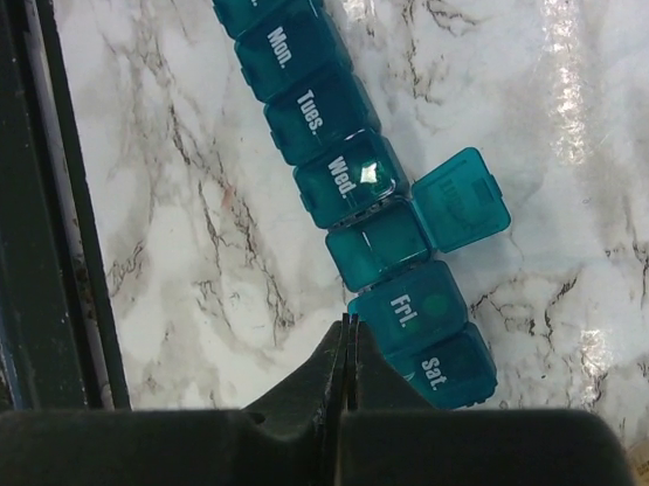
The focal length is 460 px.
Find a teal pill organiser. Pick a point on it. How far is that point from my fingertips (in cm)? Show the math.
Where the fingertips would meet: pixel (351, 331), depth: about 14.9 cm
Teal pill organiser: pixel (295, 40), depth: about 17.8 cm
Forward = object depth - fingertip depth = 17.8 - 14.9 = 2.9 cm
Right of the fingertips: about -2.3 cm
Down from the fingertips: about -11.0 cm
Total distance = sqrt(forward^2 + right^2 + down^2) = sqrt(2.9^2 + (-2.3)^2 + (-11.0)^2) = 11.6 cm
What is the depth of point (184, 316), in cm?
24.7
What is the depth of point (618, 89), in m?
0.165
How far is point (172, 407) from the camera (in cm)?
25.9
